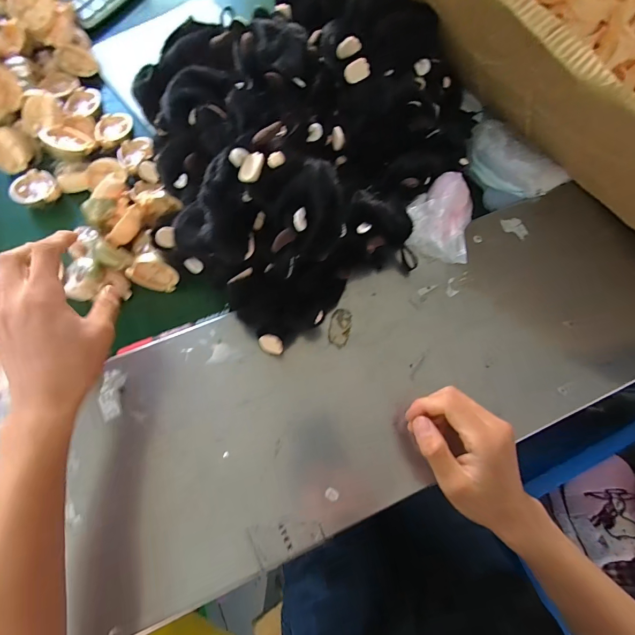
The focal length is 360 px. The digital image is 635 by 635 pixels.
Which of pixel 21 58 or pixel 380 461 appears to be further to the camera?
pixel 21 58

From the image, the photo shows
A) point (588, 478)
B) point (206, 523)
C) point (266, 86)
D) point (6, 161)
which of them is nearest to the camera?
point (206, 523)

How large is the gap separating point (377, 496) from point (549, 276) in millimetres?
325

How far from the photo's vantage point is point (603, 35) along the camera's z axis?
42.5 cm

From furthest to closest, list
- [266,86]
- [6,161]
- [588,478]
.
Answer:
[588,478] > [6,161] > [266,86]

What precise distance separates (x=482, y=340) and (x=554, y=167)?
253 millimetres

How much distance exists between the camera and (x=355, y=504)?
335mm

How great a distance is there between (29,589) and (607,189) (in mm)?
629

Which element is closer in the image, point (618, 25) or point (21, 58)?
point (618, 25)

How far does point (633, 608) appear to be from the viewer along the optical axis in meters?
0.309

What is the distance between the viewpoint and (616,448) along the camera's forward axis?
570 millimetres

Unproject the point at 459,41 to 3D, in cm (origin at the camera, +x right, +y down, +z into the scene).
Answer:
(16.6, -32.3, 41.9)

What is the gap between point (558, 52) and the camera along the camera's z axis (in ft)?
1.017

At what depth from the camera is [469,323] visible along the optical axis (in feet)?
1.303

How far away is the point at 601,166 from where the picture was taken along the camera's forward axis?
372 mm

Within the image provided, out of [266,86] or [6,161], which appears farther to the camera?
[6,161]

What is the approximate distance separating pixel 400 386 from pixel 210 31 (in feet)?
1.524

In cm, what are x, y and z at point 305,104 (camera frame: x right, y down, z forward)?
(-1.4, -25.0, 41.9)

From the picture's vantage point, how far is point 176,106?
38.2 centimetres

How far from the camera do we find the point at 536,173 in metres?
0.436

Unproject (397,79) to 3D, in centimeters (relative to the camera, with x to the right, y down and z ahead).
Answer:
(9.4, -28.2, 42.3)

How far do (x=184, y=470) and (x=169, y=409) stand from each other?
0.060 metres

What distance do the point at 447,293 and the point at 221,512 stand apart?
0.322 metres
